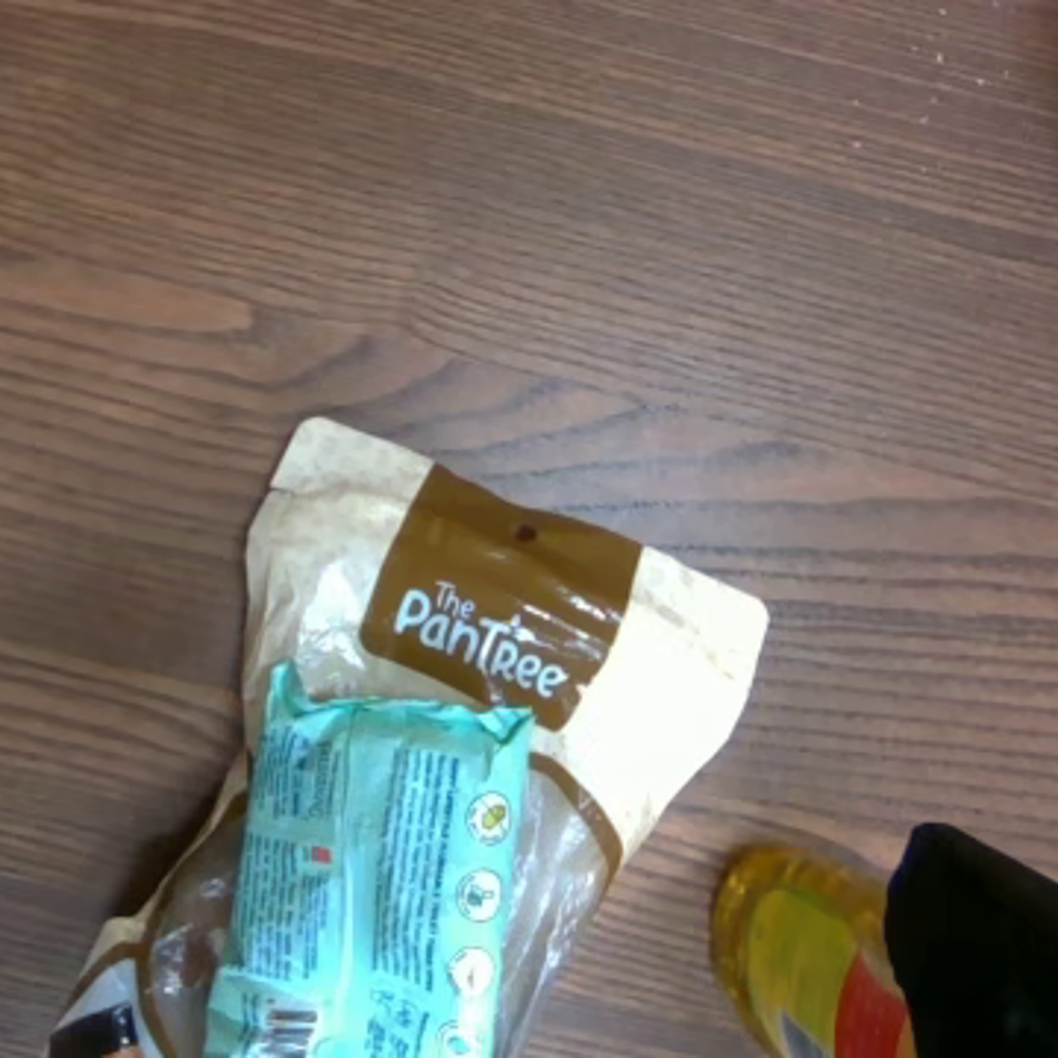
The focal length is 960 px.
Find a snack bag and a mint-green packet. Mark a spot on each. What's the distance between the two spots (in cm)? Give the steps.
Snack bag: pixel (433, 592), depth: about 27.1 cm
Mint-green packet: pixel (362, 959), depth: about 24.5 cm
Difference in the image plane: about 9.5 cm
Depth difference = 27.1 - 24.5 = 2.6 cm
Distance = sqrt(difference in the image plane^2 + depth difference^2) = sqrt(9.5^2 + 2.6^2) = 9.8 cm
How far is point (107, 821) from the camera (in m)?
0.296
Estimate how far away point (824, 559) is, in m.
0.316
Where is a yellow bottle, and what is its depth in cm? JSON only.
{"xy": [800, 953], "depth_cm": 25.3}
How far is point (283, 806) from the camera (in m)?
0.247
